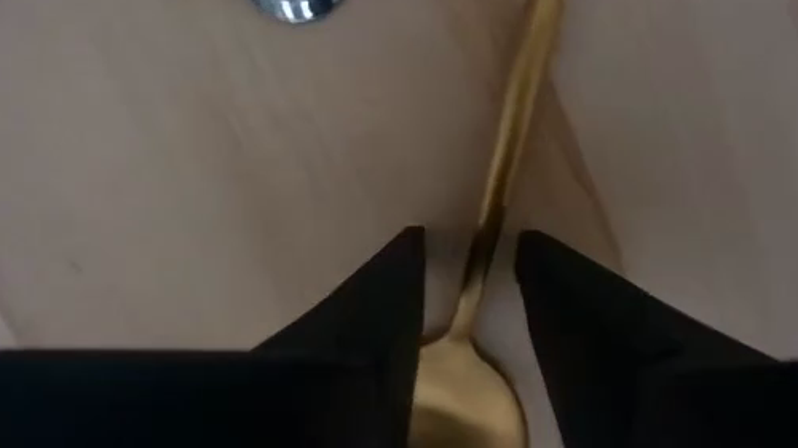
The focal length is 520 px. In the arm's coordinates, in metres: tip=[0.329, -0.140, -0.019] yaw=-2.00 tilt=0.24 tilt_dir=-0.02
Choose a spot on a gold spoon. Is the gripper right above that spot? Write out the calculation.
Gold spoon: pixel (521, 115)
Spot straight below the gripper: (483, 257)
Offset right in the image ≈ 0.007 m
Offset up in the image ≈ 0.031 m
Image right, in the arm's axes = (cos(yaw), sin(yaw)) = (cos(-2.00), sin(-2.00)) = (-0.416, -0.909)
Image up, in the arm's axes = (-sin(yaw), cos(yaw)) = (0.909, -0.416)
Move = offset right × image right + offset up × image up = 0.007 × (-0.416, -0.909) + 0.031 × (0.909, -0.416) = (0.025, -0.019) m
New position = tip + move = (0.329, -0.140) + (0.025, -0.019) = (0.354, -0.159) m
Distance to move = √(0.025² + (-0.019)²) = 0.031 m
Lined up (within 0.02 m)? 0.031 ≥ 0.02, so no
